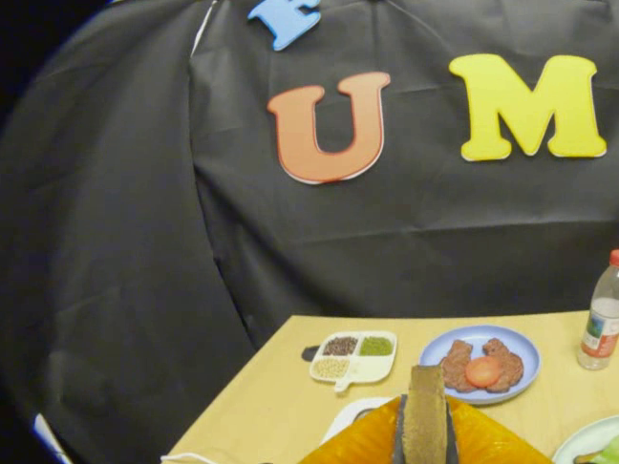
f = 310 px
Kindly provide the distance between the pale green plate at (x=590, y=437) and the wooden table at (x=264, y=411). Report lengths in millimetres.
About 496 mm apart.
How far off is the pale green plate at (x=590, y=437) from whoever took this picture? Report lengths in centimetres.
Roughly 16.6 cm.
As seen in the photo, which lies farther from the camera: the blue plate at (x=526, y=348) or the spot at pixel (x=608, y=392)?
Probably the blue plate at (x=526, y=348).
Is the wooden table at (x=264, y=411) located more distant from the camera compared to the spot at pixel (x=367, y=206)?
no
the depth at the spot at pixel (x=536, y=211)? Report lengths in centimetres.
57.2 cm.
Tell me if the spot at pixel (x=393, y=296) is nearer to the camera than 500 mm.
no
